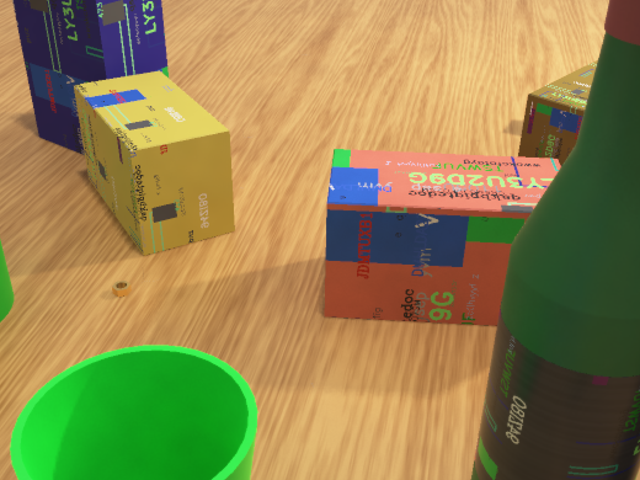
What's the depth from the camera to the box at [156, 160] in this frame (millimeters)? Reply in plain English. The box at [156, 160] is at a depth of 479 mm.
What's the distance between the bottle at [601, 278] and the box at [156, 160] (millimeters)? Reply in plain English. A string stretched from the bottle at [601, 278] to the box at [156, 160] would measure 316 mm.
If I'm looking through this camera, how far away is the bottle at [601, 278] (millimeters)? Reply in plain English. The distance from the camera to the bottle at [601, 278] is 228 mm.
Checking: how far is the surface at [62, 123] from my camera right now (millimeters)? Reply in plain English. Relative to the camera, the surface at [62, 123] sits at a depth of 632 mm.
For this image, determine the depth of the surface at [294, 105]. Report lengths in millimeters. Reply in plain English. From the lens, the surface at [294, 105] is about 731 mm away.
